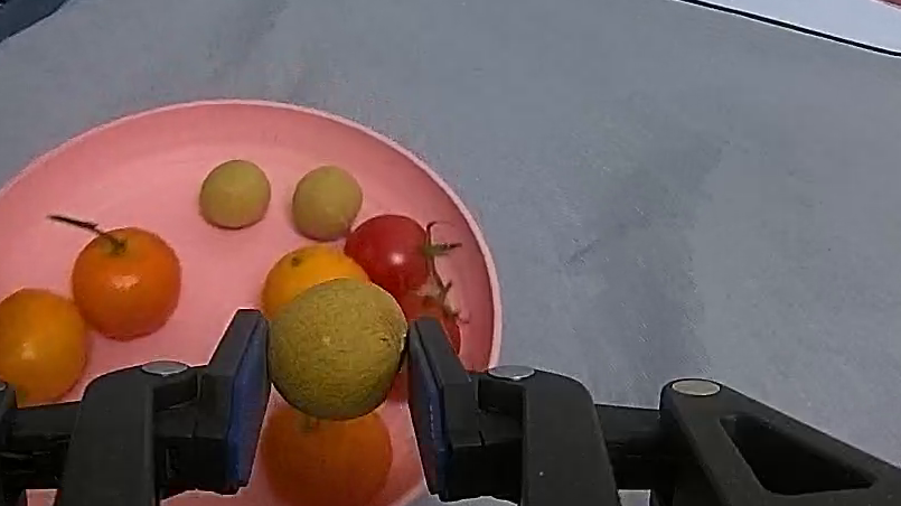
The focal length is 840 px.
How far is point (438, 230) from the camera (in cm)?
30.3
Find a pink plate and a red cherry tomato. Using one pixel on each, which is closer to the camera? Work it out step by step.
Pink plate: pixel (139, 168), depth ≈ 34.0 cm
Red cherry tomato: pixel (388, 249), depth ≈ 29.0 cm
Depths: 29.0 < 34.0
Closer to the camera: red cherry tomato
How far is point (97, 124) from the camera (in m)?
0.361
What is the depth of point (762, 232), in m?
0.318
